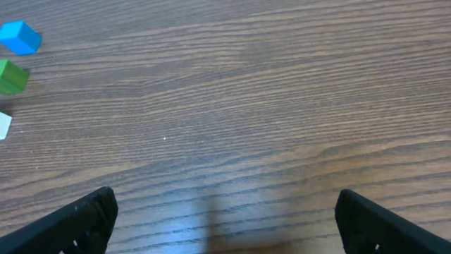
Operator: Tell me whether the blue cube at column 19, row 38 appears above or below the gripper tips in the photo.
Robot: Above
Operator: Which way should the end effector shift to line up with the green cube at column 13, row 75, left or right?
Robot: Left
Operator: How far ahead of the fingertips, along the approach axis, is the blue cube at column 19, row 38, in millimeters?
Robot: 214 millimeters
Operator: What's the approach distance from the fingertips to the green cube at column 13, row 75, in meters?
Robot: 0.174 meters
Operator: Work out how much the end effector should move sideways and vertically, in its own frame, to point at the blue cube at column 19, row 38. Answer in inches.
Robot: 9.8 inches to the left, then 1.6 inches up
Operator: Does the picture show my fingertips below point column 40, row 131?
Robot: Yes
